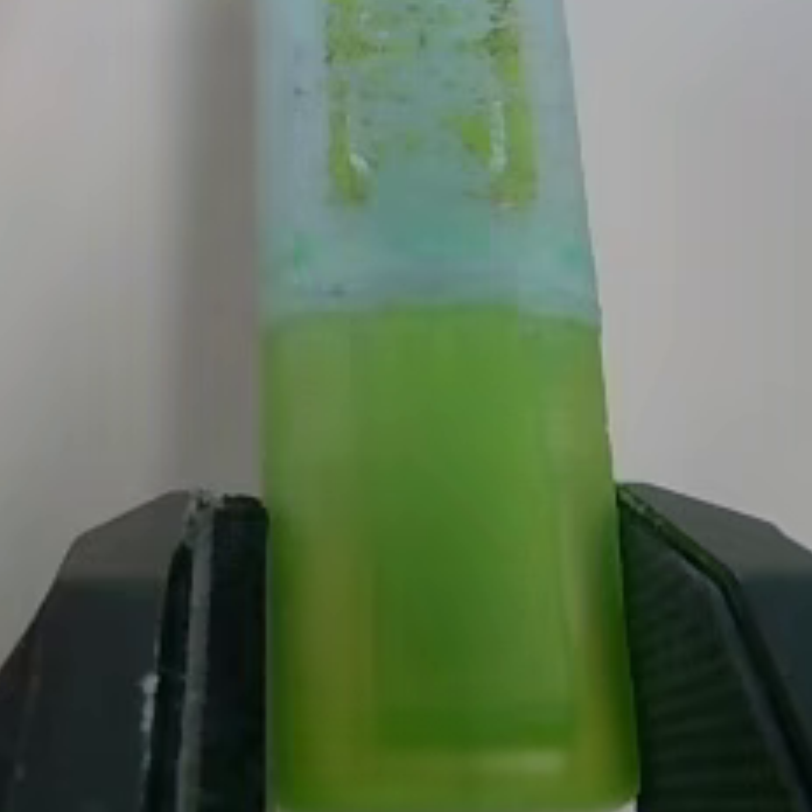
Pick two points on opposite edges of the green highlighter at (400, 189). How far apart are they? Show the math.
Physical size ≈ 2.3 cm
Edge pixels: (263, 195), (577, 183)
Apparent size = √((577 - 263)² + (195 - 183)²) = 314 px
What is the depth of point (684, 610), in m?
0.080
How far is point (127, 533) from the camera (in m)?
0.084
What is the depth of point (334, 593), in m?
0.088
